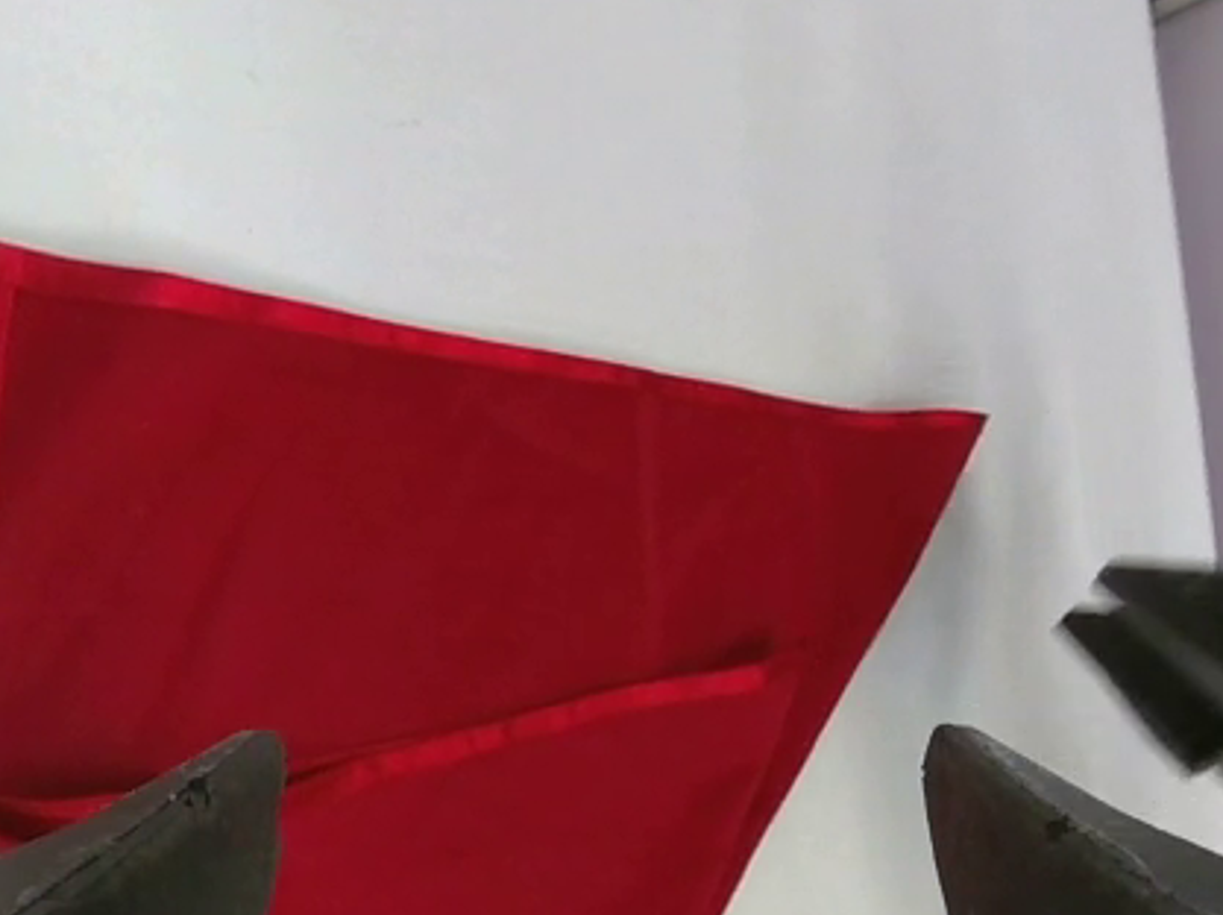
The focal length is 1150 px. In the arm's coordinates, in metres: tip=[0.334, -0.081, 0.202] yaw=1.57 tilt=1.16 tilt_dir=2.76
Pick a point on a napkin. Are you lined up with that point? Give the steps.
Napkin: pixel (403, 585)
Spot straight below the gripper: (122, 774)
Offset right in the picture ≈ 0.083 m
Offset up in the picture ≈ 0.059 m
Picture right, in the arm's axes = (cos(yaw), sin(yaw)) = (cos(1.57), sin(1.57)) = (0.001, 1.000)
Picture up, in the arm's axes = (-sin(yaw), cos(yaw)) = (-1.000, 0.001)
Move = offset right × picture right + offset up × picture up = 0.083 × (0.001, 1.000) + 0.059 × (-1.000, 0.001) = (-0.059, 0.083) m
New position = tip + move = (0.334, -0.081) + (-0.059, 0.083) = (0.275, 0.002) m
Distance to move = √((-0.059)² + 0.083²) = 0.102 m
Lined up (within 0.02 m)? 0.102 ≥ 0.02, so no
